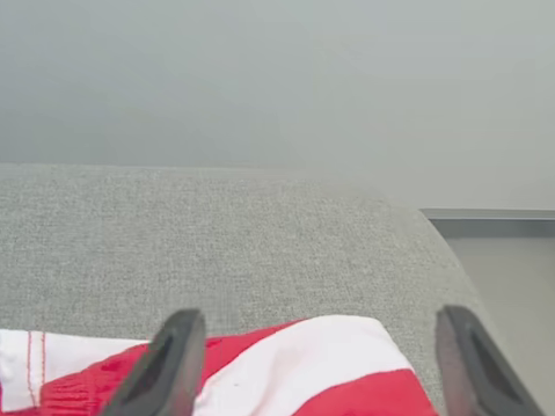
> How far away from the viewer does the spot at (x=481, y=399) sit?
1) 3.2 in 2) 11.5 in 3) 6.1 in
1
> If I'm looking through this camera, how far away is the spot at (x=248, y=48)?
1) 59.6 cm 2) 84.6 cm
1
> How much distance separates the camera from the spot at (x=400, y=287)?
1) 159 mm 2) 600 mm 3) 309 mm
3
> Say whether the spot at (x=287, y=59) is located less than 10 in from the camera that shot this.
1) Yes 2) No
2
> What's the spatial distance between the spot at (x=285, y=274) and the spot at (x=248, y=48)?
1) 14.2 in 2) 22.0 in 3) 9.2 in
1
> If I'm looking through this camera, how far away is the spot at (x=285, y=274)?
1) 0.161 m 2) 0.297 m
2
